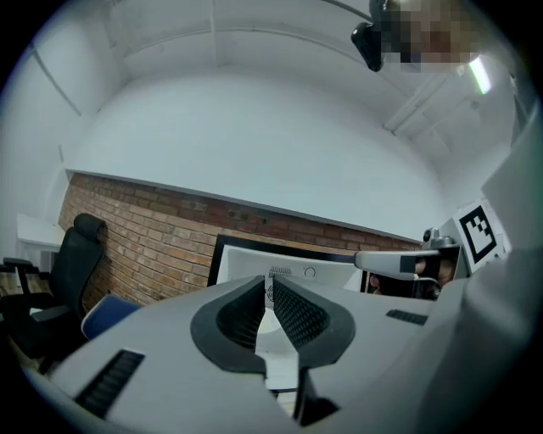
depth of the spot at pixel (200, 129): 26 inches.
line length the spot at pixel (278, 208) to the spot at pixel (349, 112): 53 inches.
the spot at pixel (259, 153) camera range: 27 inches.
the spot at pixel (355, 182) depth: 30 inches.
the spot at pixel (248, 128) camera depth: 28 inches.
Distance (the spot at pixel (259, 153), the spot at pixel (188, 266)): 29 inches.
